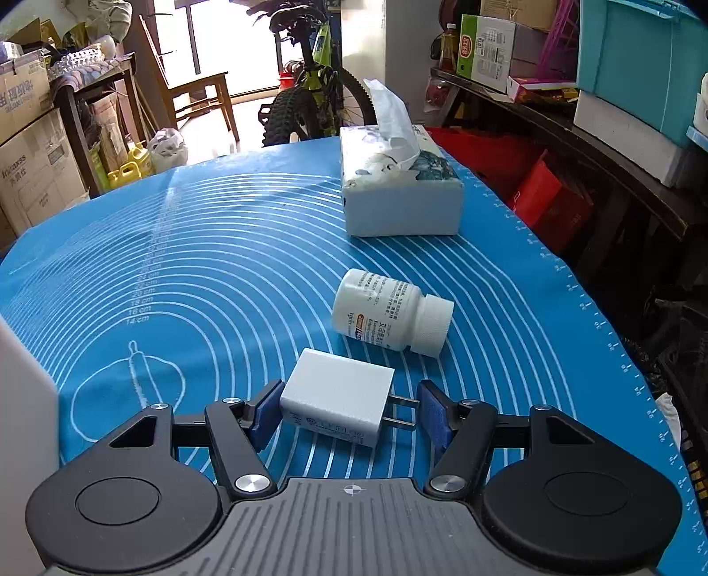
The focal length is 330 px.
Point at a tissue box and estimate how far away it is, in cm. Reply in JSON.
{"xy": [387, 200], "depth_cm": 22.5}
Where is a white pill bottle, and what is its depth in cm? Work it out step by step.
Position in the image: (379, 310)
Edge pixels: (335, 298), (448, 329)
Span in pixels = sqrt((448 - 335)^2 + (329 - 298)^2) = 117 px
Real span ≈ 5.9 cm
Depth = focal length * real span / span in pixels = 330 * 5.9 / 117 = 16.6 cm
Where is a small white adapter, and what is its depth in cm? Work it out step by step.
Position in the image: (337, 397)
Edge pixels: (341, 439), (359, 361)
Span in pixels = sqrt((359 - 341)^2 + (439 - 361)^2) = 80 px
Real span ≈ 3.2 cm
Depth = focal length * real span / span in pixels = 330 * 3.2 / 80 = 13.2 cm
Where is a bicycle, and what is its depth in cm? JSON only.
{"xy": [325, 99], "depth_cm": 66.8}
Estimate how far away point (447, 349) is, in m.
0.184
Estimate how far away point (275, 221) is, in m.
0.272
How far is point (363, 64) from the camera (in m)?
1.187
